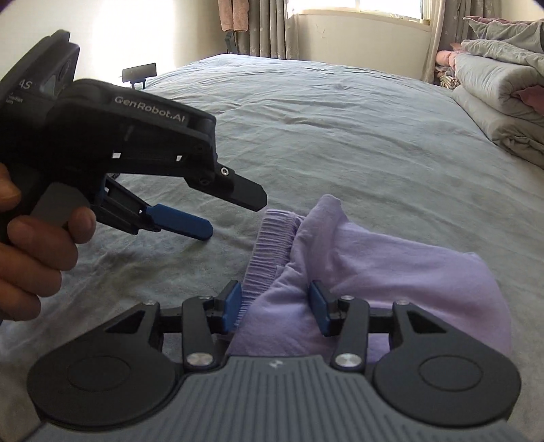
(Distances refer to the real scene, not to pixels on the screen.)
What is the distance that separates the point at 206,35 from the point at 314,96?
2.191 metres

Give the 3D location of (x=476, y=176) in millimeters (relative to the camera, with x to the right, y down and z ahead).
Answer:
(317, -77, 297)

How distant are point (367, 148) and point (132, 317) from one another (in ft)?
1.184

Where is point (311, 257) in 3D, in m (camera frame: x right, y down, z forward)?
(0.023, 0.020, 0.155)

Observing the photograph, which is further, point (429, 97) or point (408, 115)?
point (429, 97)

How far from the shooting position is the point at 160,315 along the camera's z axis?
82mm

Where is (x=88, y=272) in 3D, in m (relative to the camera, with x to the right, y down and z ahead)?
(-0.166, 0.042, 0.179)

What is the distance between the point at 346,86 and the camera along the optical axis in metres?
0.699

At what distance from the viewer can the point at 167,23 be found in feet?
4.971

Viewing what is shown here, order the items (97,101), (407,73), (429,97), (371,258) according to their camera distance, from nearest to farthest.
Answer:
(97,101) < (371,258) < (429,97) < (407,73)

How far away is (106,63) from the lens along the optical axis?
1.280 meters

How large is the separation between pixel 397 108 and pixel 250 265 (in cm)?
59.6

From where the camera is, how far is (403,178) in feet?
0.938

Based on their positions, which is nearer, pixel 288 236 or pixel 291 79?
pixel 288 236

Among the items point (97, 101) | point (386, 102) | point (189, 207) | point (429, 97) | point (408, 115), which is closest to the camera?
point (97, 101)

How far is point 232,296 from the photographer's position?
110mm

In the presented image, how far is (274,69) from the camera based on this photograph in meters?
0.953

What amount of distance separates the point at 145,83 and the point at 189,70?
0.909 ft

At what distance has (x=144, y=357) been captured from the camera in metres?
0.053

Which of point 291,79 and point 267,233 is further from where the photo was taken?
point 291,79

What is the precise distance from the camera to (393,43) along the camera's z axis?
163.1 centimetres

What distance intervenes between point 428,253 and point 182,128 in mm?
167

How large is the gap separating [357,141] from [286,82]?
1.621ft
